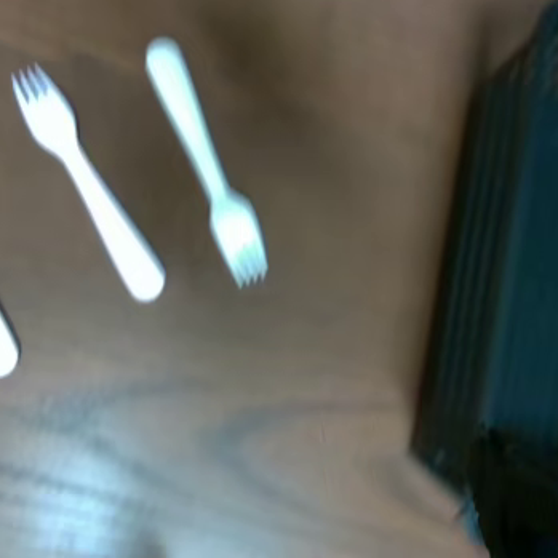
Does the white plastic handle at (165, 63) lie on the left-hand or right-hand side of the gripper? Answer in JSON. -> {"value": "left"}
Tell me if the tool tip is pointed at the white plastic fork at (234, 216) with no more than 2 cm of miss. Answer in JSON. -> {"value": false}
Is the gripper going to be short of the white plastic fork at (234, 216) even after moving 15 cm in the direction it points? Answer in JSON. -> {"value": true}
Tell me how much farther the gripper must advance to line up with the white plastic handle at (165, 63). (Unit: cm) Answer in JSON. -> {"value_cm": 28.6}
